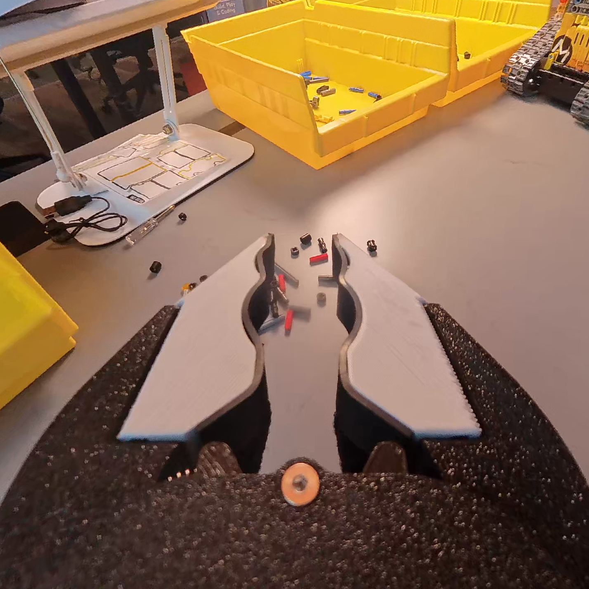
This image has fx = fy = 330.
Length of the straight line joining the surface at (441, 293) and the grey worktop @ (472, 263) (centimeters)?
4.2 cm
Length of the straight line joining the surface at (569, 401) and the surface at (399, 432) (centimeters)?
18.9 cm
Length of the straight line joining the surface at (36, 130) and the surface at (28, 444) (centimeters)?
283.8 cm
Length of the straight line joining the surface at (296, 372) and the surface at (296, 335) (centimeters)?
2.8 cm
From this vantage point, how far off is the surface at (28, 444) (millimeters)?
221 mm
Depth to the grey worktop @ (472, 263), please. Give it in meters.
0.261 m
